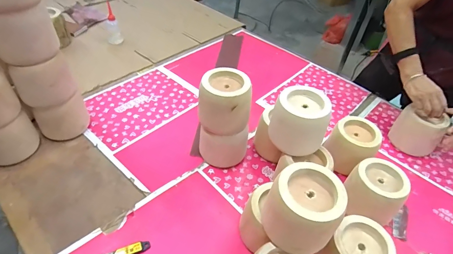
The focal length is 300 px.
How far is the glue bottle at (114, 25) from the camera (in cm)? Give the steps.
Opposite edges: (106, 1), (122, 42)
True size: about 19.6 cm
Size in the image = sqrt((122 - 106)^2 + (42 - 1)^2) = 44 px
Depth = focal length * true size / size in the image = 300 * 19.6 / 44 = 133.6 cm
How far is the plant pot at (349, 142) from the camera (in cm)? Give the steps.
Opposite edges: (334, 167), (382, 133)
True size: about 16.7 cm
Size in the image = sqrt((382 - 334)^2 + (167 - 133)^2) = 59 px
Depth = focal length * true size / size in the image = 300 * 16.7 / 59 = 84.9 cm
